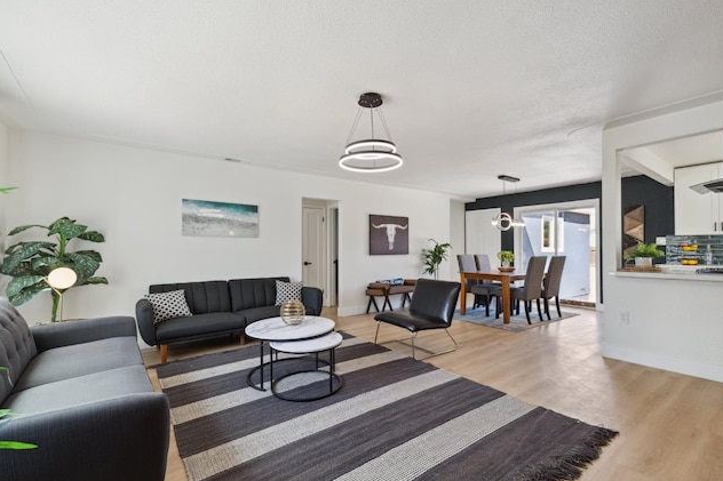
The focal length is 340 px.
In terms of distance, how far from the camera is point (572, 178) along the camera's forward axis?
19.8 ft

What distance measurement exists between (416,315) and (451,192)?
4.34 m

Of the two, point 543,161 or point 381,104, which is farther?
point 543,161

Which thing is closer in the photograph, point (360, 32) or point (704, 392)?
point (360, 32)

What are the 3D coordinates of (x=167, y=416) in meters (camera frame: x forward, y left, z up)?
(1.50, 0.86, -0.78)

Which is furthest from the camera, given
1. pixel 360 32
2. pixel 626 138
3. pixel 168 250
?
pixel 168 250

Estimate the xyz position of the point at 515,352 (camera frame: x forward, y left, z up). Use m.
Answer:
(3.81, -1.73, -1.26)

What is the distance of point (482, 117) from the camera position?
10.6 feet

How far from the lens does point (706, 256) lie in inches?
195

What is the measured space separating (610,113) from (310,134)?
9.62 ft

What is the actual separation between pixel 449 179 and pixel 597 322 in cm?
329

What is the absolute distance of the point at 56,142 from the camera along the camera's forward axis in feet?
12.2

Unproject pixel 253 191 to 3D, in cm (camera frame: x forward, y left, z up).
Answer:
(502, 160, 73)

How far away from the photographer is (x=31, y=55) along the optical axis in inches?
85.9

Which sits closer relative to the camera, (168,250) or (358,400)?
(358,400)

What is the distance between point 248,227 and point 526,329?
425 centimetres

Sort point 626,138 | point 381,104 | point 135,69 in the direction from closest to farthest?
point 135,69 < point 381,104 < point 626,138

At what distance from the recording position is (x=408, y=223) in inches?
274

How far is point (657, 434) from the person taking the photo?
2.14 meters

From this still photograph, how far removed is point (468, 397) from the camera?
2.67 metres

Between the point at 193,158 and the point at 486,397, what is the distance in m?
4.38

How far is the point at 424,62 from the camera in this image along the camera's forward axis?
88.5 inches

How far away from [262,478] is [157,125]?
3.28 m
